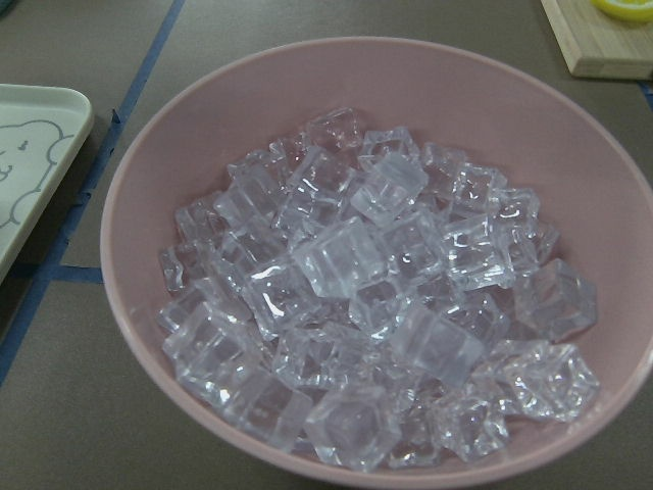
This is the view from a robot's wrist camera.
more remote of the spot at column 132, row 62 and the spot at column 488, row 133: The spot at column 132, row 62
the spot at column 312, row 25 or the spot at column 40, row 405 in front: The spot at column 40, row 405
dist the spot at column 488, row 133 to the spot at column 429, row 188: 4.4 centimeters
